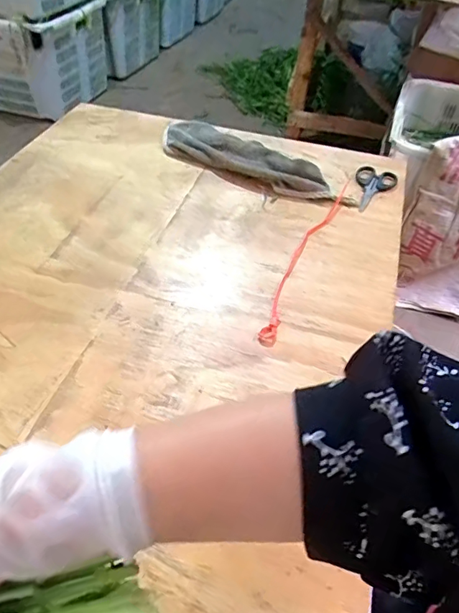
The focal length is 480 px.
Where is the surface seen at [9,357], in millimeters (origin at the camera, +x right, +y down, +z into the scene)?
(-226, 52, 492)

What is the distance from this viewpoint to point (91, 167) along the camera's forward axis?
29.46 inches

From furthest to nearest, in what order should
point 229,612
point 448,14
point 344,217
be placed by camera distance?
point 448,14, point 344,217, point 229,612

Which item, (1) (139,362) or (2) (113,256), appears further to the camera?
(2) (113,256)

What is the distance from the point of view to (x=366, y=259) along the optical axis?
626 millimetres

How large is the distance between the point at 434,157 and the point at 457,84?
0.58 m

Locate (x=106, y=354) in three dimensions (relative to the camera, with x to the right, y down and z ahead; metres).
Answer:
(-0.128, 0.050, 0.498)

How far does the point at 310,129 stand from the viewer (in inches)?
72.35

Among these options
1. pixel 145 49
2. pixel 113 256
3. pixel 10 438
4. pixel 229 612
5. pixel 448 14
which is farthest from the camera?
pixel 145 49

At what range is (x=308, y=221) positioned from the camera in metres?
0.68

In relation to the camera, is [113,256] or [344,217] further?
[344,217]

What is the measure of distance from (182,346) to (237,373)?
67 mm

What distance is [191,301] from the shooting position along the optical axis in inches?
21.89

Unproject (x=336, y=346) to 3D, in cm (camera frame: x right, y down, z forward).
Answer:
(11.6, 4.4, 52.0)

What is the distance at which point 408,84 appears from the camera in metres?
1.55

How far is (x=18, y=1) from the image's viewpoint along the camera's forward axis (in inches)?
65.67

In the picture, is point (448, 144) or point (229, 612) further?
point (448, 144)

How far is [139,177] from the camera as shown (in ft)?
2.42

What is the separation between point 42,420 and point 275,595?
248mm

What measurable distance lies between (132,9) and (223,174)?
68.89 inches

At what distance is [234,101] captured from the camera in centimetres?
213.9

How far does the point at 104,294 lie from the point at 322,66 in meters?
2.05

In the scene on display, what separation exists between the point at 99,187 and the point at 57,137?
17.7 centimetres
